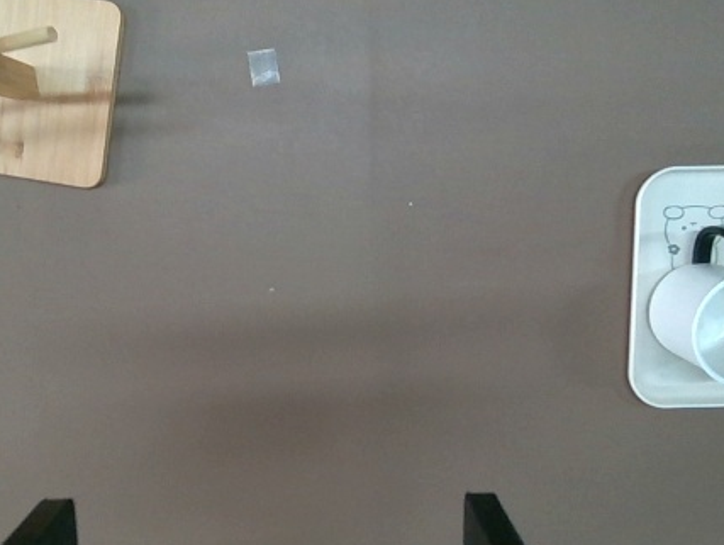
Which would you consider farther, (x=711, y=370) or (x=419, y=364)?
(x=419, y=364)

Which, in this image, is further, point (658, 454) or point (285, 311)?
point (658, 454)

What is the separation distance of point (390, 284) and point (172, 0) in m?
0.31

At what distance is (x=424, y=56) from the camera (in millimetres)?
571

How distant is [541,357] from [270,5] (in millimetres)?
396

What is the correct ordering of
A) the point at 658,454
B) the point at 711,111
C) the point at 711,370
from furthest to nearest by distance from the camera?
the point at 658,454 > the point at 711,111 > the point at 711,370

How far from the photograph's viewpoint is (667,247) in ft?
1.99

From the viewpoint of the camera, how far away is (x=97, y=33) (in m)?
0.54

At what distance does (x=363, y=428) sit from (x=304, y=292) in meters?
0.14

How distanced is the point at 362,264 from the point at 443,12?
0.749 ft

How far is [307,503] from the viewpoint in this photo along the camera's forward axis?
0.62 meters

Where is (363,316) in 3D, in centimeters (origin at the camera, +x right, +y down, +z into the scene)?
(0.1, 4.0, 59.9)

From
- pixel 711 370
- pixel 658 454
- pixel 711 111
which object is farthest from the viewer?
pixel 658 454

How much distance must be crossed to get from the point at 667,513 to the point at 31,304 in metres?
0.63

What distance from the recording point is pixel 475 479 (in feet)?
2.06

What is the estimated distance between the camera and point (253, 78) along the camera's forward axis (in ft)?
1.85

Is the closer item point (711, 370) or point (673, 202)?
point (711, 370)

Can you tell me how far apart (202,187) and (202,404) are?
19.9cm

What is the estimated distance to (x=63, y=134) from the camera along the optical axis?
552mm

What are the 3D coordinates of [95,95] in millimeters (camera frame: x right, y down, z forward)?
(-230, -153, 549)

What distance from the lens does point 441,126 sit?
0.58 meters

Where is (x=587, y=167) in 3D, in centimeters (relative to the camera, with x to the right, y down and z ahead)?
(19.9, -9.3, 59.4)

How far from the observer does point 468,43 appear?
1.877ft
